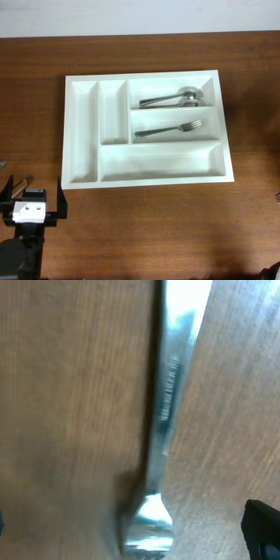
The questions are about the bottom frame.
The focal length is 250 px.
In which lateral direction, left or right, does the fork located at (166, 397) sit relative to the gripper? Answer in a sentence.
Relative to my fingers, the fork located at (166, 397) is on my right.

What forward advance puts the fingertips level with the fork located at (166, 397)? Give it in inches. Answer in a sentence.
The axial distance from the jaws to the fork located at (166, 397) is 1.6 in.

In the picture from the camera on the wrist, what's the up/down difference between the fork located at (166, 397) and the gripper's direction line? Give it in inches. Answer in a sentence.
Seen from the wrist camera, the fork located at (166, 397) sits off the gripper axis vertically, at 1.2 in up.

